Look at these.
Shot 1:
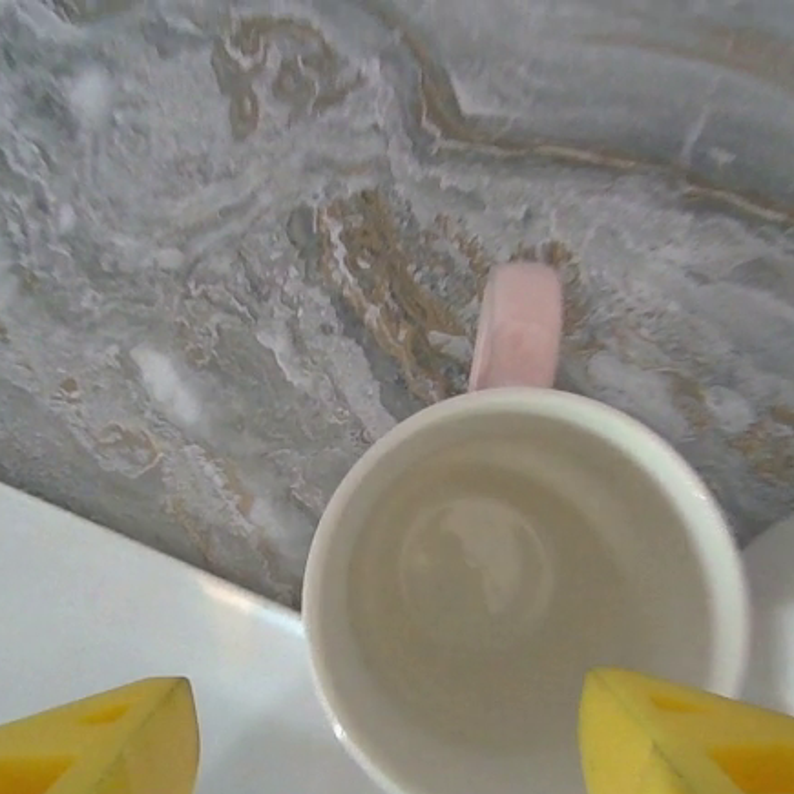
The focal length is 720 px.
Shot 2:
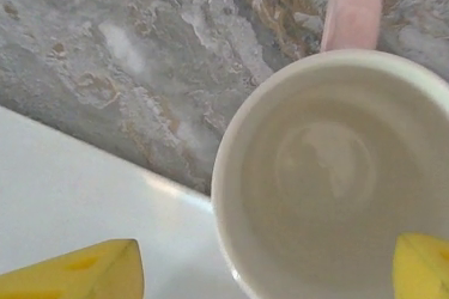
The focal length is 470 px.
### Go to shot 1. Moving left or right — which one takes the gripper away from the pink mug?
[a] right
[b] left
[b]

